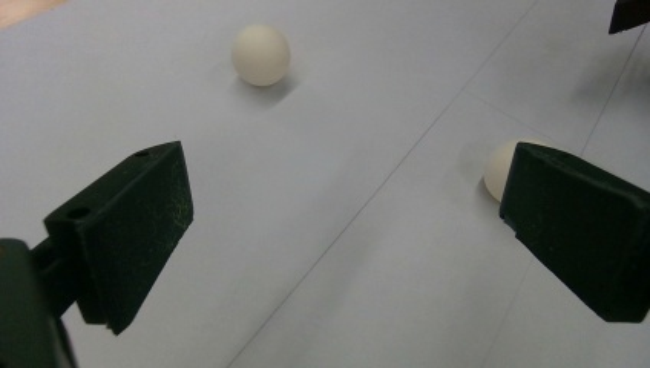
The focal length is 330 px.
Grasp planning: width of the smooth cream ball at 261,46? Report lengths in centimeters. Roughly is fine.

4

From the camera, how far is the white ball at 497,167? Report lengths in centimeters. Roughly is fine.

19

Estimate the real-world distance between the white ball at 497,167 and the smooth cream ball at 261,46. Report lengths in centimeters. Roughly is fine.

16

